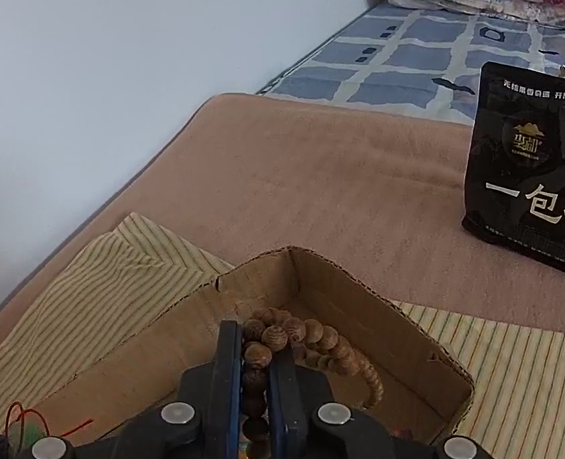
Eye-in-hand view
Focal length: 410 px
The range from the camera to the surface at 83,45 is 15.7in.
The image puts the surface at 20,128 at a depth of 14.4in.
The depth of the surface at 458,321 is 11.1in.
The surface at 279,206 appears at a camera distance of 16.5in.
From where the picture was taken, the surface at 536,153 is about 10.9in away.
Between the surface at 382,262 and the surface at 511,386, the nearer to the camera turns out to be the surface at 511,386.
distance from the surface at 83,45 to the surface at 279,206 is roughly 11.4in
